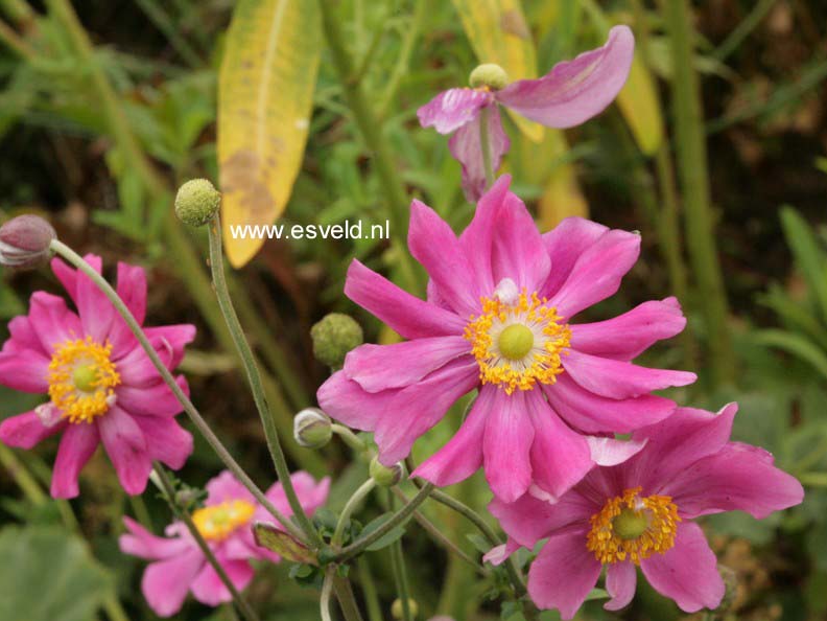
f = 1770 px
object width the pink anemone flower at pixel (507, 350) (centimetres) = 7.0
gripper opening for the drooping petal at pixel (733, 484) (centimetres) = 1.3
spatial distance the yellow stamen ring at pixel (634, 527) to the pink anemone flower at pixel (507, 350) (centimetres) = 4.2
